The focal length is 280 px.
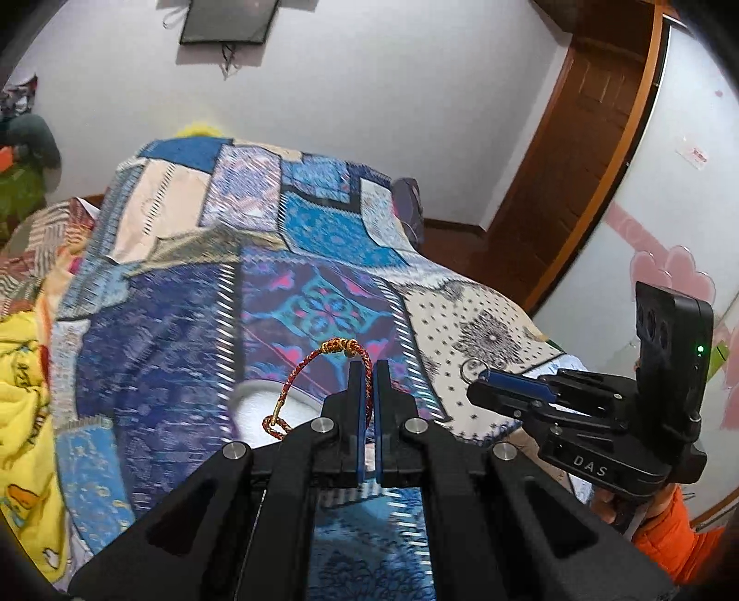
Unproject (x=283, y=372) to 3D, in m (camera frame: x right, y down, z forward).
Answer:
(-0.082, 0.070, 0.252)

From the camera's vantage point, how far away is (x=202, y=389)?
0.202 meters

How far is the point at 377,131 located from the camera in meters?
1.379

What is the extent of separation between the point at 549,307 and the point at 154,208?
148.5cm

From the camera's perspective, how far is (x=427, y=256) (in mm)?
1755

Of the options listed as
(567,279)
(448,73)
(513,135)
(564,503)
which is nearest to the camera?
(564,503)

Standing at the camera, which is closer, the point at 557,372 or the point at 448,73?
the point at 557,372

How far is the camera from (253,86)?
0.957 meters

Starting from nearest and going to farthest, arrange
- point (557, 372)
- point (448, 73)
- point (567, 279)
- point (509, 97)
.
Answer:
point (557, 372)
point (567, 279)
point (448, 73)
point (509, 97)

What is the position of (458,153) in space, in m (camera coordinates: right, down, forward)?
(0.581, -0.958, 1.657)

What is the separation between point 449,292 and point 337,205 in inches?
15.72

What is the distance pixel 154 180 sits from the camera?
1.402ft

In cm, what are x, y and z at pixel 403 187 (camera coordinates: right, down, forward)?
(19.0, -64.9, 157.2)

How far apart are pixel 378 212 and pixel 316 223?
0.704 ft

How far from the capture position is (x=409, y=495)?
19.5cm

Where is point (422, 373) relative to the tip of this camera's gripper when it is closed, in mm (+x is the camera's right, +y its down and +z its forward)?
(61, 54, 189)

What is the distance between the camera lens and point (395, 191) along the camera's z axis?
5.235ft

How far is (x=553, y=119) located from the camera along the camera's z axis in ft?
4.681

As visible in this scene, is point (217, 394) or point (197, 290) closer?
point (217, 394)

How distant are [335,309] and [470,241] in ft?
6.770

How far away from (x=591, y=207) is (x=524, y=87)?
1224 mm

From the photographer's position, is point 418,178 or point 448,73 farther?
point 418,178

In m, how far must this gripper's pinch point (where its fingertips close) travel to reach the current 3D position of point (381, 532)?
0.146

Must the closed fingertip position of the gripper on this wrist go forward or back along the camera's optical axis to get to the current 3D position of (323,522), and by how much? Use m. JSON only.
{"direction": "forward", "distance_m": 0.025}

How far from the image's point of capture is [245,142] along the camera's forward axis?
64.3cm

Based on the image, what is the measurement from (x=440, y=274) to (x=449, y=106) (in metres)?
1.447

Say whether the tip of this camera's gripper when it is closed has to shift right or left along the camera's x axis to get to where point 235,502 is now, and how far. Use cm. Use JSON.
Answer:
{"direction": "left", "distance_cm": 3.2}
